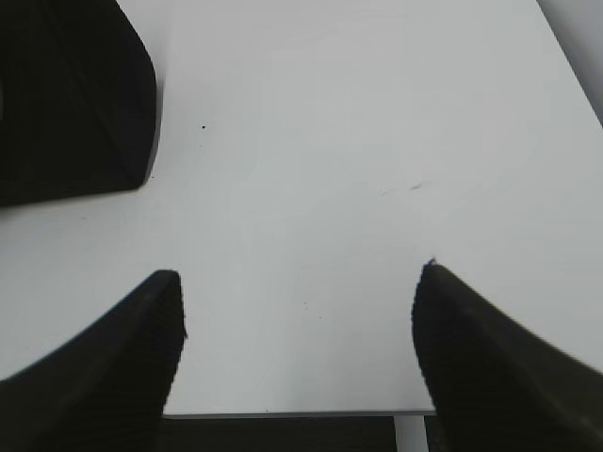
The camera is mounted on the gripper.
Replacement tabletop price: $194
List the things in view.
White surface, black object, two dark gripper fingers
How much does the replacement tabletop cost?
The replacement tabletop costs $194.
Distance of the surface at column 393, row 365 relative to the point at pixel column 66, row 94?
roughly 30.9 cm
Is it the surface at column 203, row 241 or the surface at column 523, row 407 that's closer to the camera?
the surface at column 523, row 407
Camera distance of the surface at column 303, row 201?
roughly 40.0 cm
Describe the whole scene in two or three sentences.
A plain white surface, like a tabletop, fills most of the view and has a few small dark marks on it. A large black object is partly in view at the top left. Two dark, blurry gripper fingers reach in from the bottom corners.
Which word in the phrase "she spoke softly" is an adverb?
The adverb is "softly".
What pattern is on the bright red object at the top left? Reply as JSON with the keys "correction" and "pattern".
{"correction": "The object at the top left is black, not red.", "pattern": null}
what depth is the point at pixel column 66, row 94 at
roughly 34.9 cm
